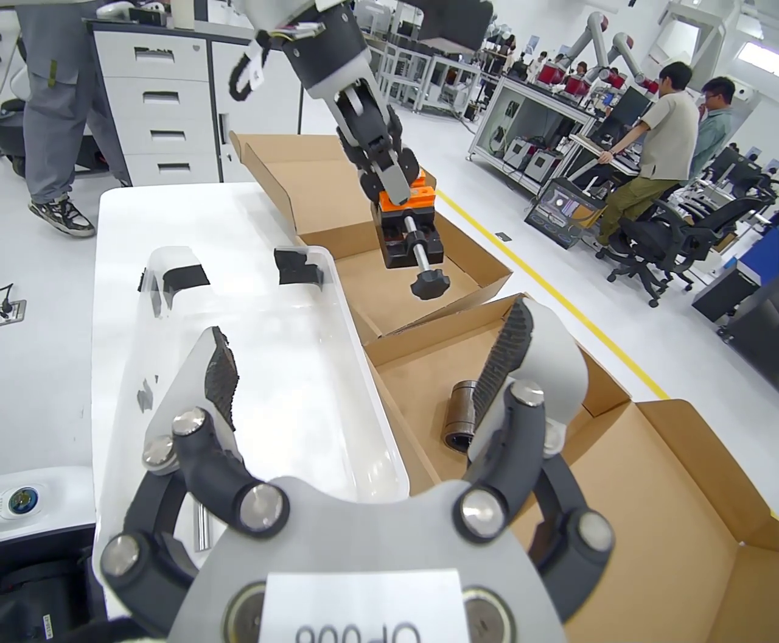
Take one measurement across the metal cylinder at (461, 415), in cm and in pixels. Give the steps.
True size ≈ 8.1 cm
Opposite edges: (454, 449), (469, 380)
Size in the image = sqrt((469 - 454)^2 + (449 - 380)^2) = 71 px
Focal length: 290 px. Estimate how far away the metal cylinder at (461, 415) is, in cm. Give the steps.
Depth = focal length * true size / size in the image = 290 * 8.1 / 71 = 33.1 cm
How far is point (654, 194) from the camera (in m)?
2.077
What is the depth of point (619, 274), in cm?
249.2
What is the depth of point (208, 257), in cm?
45.6
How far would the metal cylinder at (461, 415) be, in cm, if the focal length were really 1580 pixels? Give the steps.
Depth = focal length * true size / size in the image = 1580 * 8.1 / 71 = 180.3 cm
